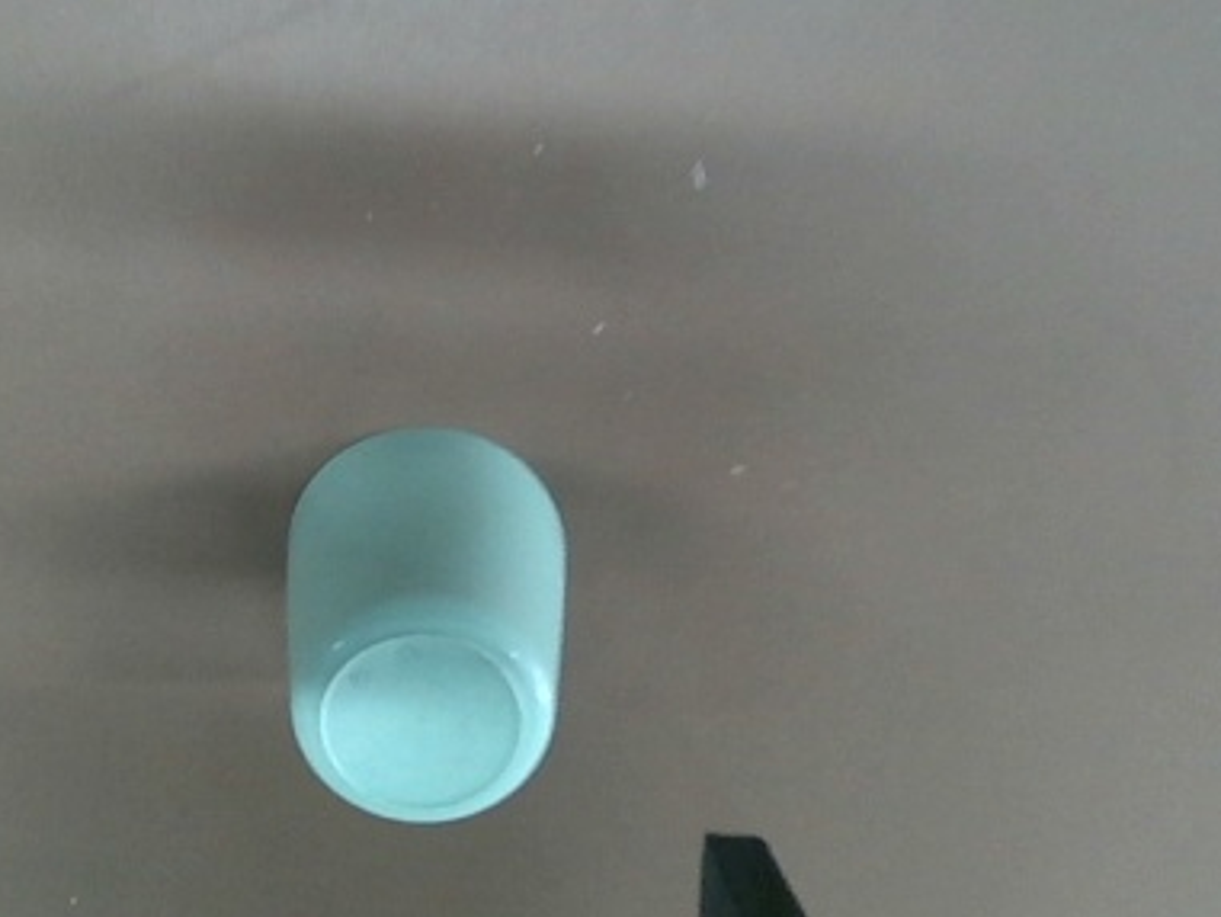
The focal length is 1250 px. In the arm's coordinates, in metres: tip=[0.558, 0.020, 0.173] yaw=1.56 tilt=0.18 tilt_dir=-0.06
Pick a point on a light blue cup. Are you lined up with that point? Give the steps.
Light blue cup: at (427, 537)
Spot straight below the gripper: (384, 486)
Offset right in the image ≈ 0.010 m
Offset up in the image ≈ -0.004 m
Image right, in the arm's axes = (cos(yaw), sin(yaw)) = (cos(1.56), sin(1.56)) = (0.011, 1.000)
Image up, in the arm's axes = (-sin(yaw), cos(yaw)) = (-1.000, 0.011)
Move = offset right · image right + offset up · image up = 0.010 · (0.011, 1.000) + (-0.004) · (-1.000, 0.011) = (0.004, 0.010) m
Goal = tip + move = (0.558, 0.020) + (0.004, 0.010) = (0.562, 0.030) m
Length of the move = √(0.004² + 0.010²) = 0.011 m
Lined up (within 0.02 m)? 0.011 < 0.02, so yes
